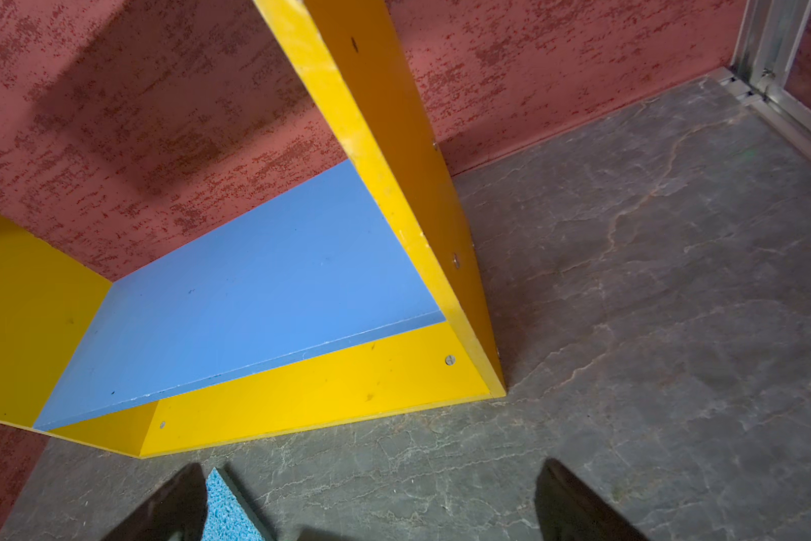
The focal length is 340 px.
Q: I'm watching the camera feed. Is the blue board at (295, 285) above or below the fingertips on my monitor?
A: Above.
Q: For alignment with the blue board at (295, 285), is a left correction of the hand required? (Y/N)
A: Y
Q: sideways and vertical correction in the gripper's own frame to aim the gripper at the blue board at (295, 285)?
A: 5.5 cm left and 3.8 cm down.
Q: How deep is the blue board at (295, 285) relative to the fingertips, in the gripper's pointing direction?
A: About 19.4 cm.
